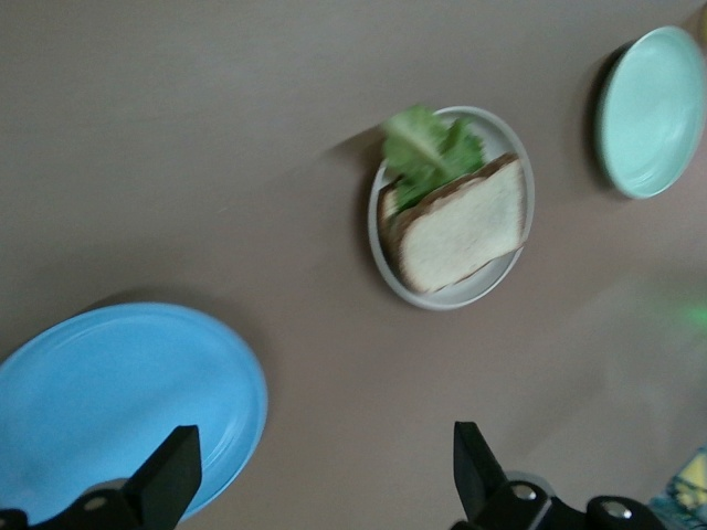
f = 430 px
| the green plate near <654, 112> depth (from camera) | 556 mm |
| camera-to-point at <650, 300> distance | 646 mm |
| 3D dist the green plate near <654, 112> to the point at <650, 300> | 276 mm |
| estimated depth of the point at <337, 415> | 442 mm |
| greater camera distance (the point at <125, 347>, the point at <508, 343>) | the point at <508, 343> |
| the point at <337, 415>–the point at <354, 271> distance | 153 mm |
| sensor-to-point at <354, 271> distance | 418 mm |
